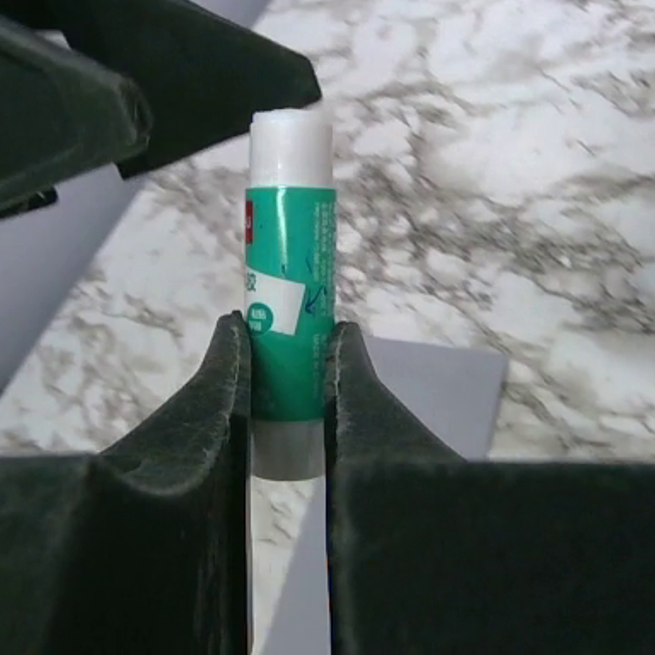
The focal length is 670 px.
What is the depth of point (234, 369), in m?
0.11
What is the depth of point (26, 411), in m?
0.65
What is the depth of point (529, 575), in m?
0.03
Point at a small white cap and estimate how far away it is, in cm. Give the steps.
Position in the image: (289, 451)
Edge pixels: (287, 423), (287, 480)
Size in pixels = 480 − 423 = 57 px
Physical size ≈ 1.0 cm
Depth = focal length × physical size / size in pixels = 670 × 1.0 / 57 = 11.8 cm
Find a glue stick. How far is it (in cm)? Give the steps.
Position in the image: (289, 193)
Edge pixels: (287, 480), (292, 110)
Size in pixels = √((292 − 287)² + (480 − 110)²) = 370 px
Physical size ≈ 7.2 cm
Depth = focal length × physical size / size in pixels = 670 × 7.2 / 370 = 13.0 cm
